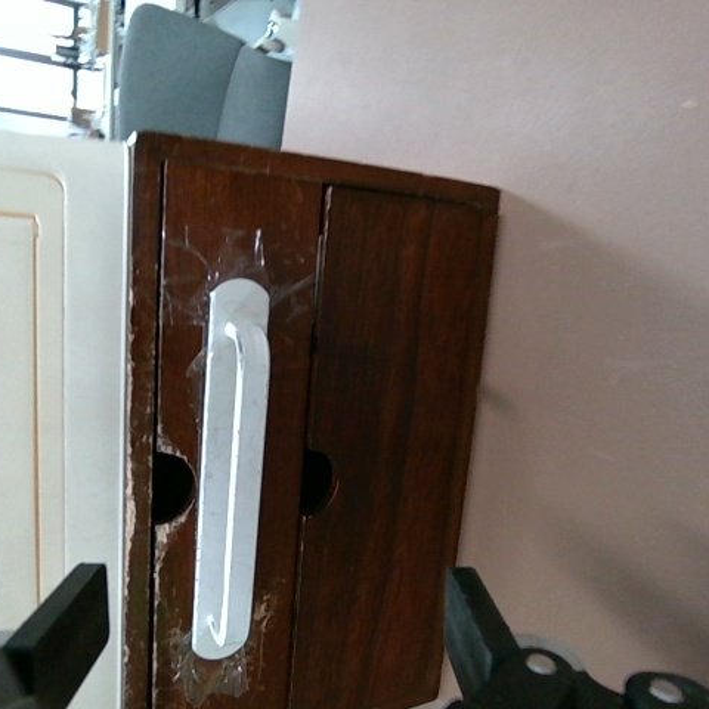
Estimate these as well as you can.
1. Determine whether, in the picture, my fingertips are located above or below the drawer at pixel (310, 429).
below
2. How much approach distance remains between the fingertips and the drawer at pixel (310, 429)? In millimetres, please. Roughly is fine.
155 mm
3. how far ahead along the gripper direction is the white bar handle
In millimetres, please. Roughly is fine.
107 mm
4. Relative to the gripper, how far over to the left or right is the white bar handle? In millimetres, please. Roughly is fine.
left 27 mm
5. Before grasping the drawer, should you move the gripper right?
yes
